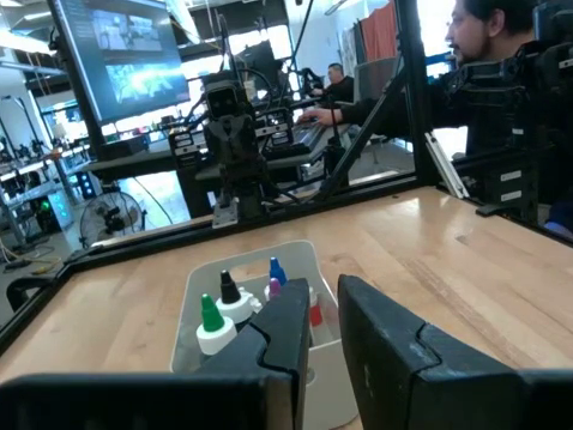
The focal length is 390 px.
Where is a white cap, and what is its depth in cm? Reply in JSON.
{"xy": [212, 340], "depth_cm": 27.2}
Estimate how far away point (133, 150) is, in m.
1.27
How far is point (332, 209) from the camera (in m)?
0.77
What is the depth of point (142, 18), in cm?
137.5
